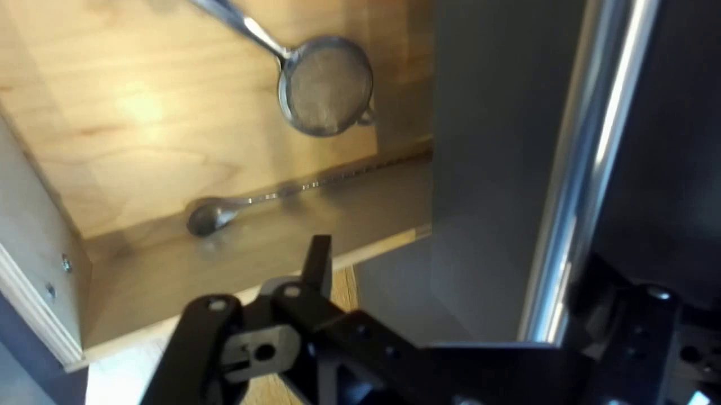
(1) How far back from the lens is the strainer seen at (326, 84) in centimetres? Tell me briefly.
Solution: Depth: 31.1 cm.
(2) Distance of the strainer seen at (326, 84) relative to the spoon seen at (209, 218) in centimetres? Tell me briefly.
Solution: That's roughly 13.6 cm.
(3) Estimate the true distance between the surface at (392, 132) and the surface at (286, 105). In centimetres, please. Tell me briefly.
Solution: Around 10.1 cm.
(4) the depth at the spoon seen at (209, 218) in centimetres? Tell me briefly.
Solution: 31.6 cm, roughly.
(5) which one closer to camera, the surface at (392, 132) or the surface at (286, 105)? Tell me briefly.
Solution: The surface at (286, 105) is the nearer one.
(6) Determine whether the surface at (638, 318) is positioned at a distance of less than 7 cm from the camera.
Solution: No.
(7) What's the camera's distance to the surface at (182, 207) in centimetres? Tell me briefly.
Solution: Roughly 31.0 cm.
(8) please estimate depth for the surface at (31, 39)
In centimetres, please. Tell me briefly.
Solution: Roughly 22.6 cm.
